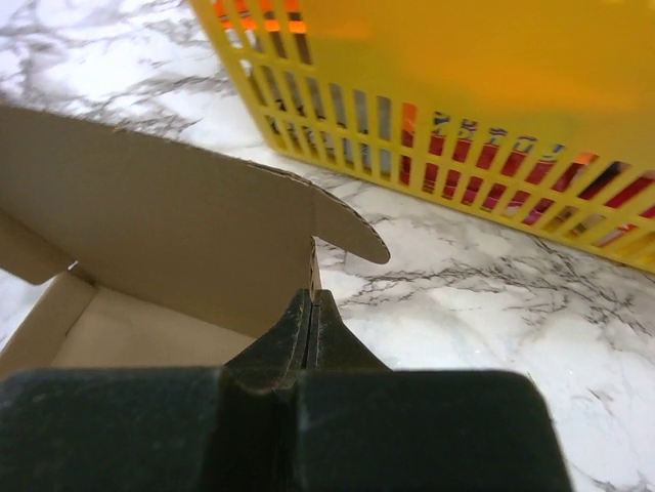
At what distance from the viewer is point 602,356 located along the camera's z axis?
0.258 metres

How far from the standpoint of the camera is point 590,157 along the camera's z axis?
200 millimetres

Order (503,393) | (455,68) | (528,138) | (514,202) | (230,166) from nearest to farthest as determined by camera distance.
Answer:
(503,393), (230,166), (455,68), (528,138), (514,202)

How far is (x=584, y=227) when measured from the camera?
0.839 feet

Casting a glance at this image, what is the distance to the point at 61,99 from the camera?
1.282 feet

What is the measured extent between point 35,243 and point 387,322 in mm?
227

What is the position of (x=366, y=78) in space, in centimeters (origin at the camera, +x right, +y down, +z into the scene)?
(1.9, -8.9, 21.0)

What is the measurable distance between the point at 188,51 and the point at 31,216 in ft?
0.868

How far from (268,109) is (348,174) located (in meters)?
0.079

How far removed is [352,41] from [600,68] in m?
0.105

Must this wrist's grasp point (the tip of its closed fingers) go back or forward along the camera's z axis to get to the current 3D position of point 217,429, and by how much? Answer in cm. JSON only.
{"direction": "back", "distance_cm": 11.3}

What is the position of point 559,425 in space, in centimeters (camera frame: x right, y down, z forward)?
(14.0, 10.9, 24.3)

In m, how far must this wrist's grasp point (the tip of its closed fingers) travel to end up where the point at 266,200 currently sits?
0.041

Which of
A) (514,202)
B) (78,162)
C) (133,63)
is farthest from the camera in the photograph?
(133,63)

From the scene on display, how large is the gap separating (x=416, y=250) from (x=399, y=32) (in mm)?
160

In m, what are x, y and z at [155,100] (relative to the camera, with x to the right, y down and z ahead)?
(-0.168, -0.141, 0.382)

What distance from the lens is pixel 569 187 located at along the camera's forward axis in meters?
0.224

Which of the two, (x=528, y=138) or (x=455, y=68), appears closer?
(x=455, y=68)

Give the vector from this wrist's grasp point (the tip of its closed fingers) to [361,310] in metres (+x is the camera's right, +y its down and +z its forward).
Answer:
(0.028, 0.024, 0.133)

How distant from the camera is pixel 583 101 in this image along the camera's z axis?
17.0 centimetres

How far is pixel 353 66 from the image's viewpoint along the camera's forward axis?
20.6 centimetres

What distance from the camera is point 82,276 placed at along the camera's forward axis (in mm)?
284

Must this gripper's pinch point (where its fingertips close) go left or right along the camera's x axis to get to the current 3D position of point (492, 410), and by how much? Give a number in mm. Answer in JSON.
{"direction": "right", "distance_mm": 19}

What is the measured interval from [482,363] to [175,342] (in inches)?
8.19

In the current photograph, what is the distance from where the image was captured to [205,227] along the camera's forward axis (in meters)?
0.175

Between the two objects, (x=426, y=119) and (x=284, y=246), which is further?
(x=426, y=119)
